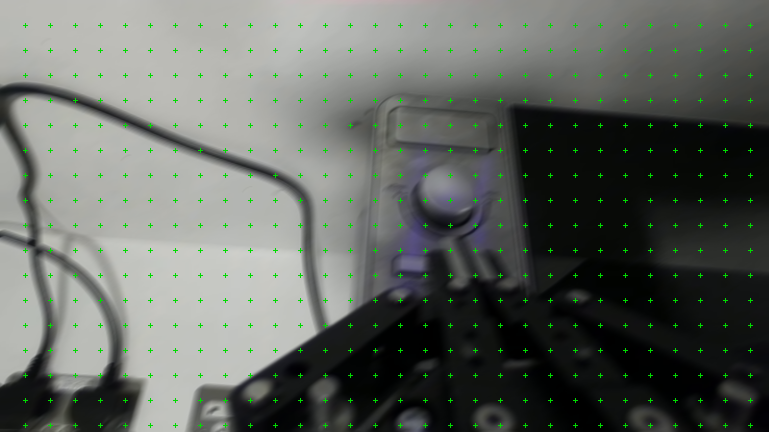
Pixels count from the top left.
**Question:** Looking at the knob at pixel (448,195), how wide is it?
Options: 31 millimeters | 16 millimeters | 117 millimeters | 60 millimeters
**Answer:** 31 millimeters

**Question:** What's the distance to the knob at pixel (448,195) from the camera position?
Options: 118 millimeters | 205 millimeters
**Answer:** 205 millimeters

